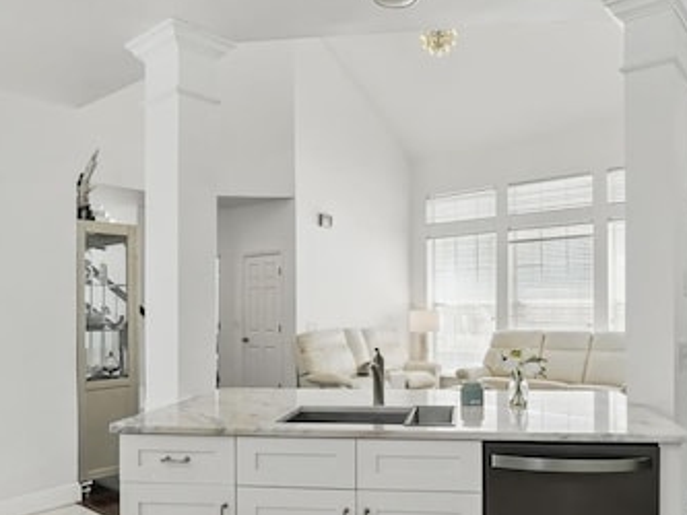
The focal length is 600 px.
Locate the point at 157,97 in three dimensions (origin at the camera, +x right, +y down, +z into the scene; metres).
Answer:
(-0.87, -0.75, 3.13)

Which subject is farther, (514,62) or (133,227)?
(514,62)

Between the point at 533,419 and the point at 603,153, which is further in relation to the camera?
the point at 603,153

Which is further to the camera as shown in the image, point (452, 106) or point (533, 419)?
point (452, 106)

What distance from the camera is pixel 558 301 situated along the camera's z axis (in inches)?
285

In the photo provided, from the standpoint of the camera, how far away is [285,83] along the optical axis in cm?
747

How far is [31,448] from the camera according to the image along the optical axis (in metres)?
4.08

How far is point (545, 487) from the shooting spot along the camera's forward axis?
190cm

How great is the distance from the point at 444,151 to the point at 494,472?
7045mm

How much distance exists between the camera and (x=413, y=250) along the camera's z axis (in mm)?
8747

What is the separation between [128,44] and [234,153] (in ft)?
14.4

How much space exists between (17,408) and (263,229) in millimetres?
4072

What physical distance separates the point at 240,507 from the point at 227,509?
0.15ft

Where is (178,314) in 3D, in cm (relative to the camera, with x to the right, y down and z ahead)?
(-74, 28, 286)

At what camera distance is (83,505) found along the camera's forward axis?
4.13m

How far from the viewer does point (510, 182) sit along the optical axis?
779 cm

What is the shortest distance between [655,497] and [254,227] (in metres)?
6.50

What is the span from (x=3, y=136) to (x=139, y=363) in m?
1.93

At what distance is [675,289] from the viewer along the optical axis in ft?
7.72

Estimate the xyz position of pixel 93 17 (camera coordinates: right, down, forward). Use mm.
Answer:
(-1124, -1086, 3094)

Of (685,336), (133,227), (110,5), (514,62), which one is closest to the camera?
(685,336)

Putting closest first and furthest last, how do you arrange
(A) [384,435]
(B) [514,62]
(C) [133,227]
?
(A) [384,435], (C) [133,227], (B) [514,62]

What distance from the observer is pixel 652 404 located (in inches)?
91.8
